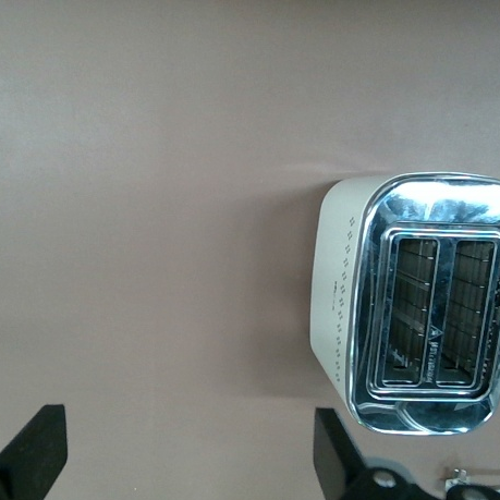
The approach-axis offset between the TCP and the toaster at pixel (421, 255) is 22.2 cm.
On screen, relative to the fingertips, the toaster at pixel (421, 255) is higher.
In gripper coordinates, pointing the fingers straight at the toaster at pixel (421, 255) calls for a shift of 19.4 cm to the right and 4.1 cm up.
